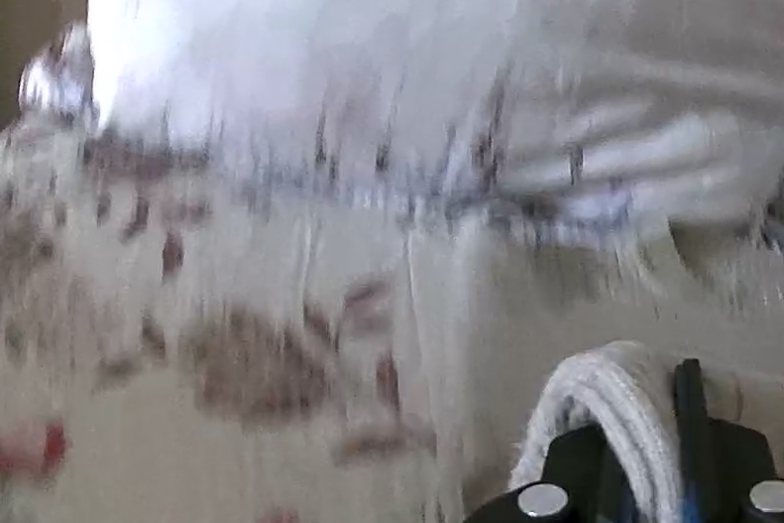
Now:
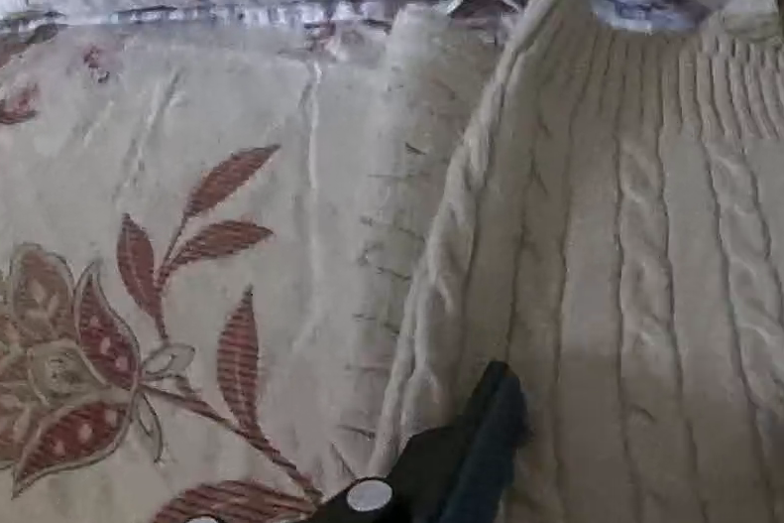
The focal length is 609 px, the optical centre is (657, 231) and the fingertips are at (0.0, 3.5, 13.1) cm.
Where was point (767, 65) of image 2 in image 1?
[662, 265]
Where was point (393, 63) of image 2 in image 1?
[464, 245]
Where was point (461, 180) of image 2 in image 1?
[506, 307]
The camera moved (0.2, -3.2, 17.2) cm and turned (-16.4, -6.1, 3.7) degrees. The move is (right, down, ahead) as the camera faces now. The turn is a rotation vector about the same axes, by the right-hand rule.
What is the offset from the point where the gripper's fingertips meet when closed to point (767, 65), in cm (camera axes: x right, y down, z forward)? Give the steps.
In image 1: (662, 265)
Lens distortion: too large to triangulate
Estimated depth ≈ 22.6 cm
Right of the camera ≈ 4.2 cm
Down from the camera ≈ -6.4 cm
From the fingertips = (right, down, depth) - fingertips = (4.2, -6.4, 22.6) - (0.0, 3.5, 13.1) = (4.2, -9.9, 9.5) cm
Between the fingers? no
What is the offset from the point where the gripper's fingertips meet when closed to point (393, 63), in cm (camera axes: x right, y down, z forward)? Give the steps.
In image 1: (464, 245)
Lens distortion: too large to triangulate
Estimated depth ≈ 16.5 cm
Right of the camera ≈ -7.9 cm
Down from the camera ≈ -5.0 cm
From the fingertips = (right, down, depth) - fingertips = (-7.9, -5.0, 16.5) - (0.0, 3.5, 13.1) = (-7.9, -8.5, 3.4) cm
Between the fingers? no
